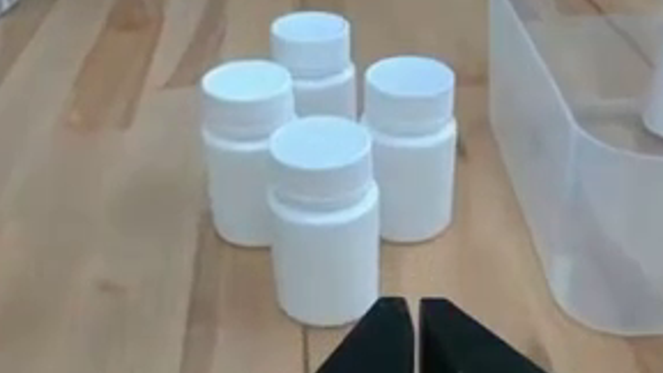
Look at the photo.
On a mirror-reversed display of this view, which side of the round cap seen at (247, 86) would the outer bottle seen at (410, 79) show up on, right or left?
left
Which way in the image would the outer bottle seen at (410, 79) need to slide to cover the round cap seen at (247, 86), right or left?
left
